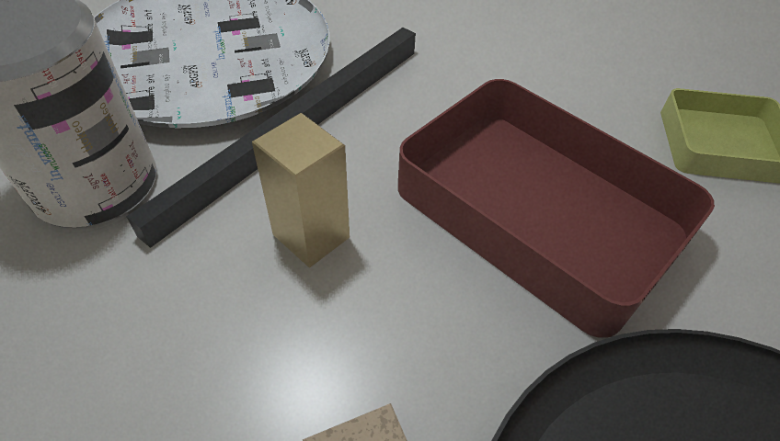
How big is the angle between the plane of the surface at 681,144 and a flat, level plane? About 89 degrees
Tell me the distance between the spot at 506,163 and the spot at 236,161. About 17.0 cm
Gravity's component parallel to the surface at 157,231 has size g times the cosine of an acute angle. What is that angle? About 0 degrees
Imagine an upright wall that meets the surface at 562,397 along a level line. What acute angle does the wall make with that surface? About 69 degrees
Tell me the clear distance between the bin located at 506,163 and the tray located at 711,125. About 4.3 cm
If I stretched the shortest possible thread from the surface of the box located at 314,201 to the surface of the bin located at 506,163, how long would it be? About 4.4 cm
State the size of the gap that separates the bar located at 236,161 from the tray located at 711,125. About 18.7 cm
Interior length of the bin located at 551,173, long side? About 15.1 cm
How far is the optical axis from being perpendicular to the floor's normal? About 51 degrees
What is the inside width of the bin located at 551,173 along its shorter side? About 10.1 cm
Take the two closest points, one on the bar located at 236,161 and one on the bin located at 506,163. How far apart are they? About 7.5 cm
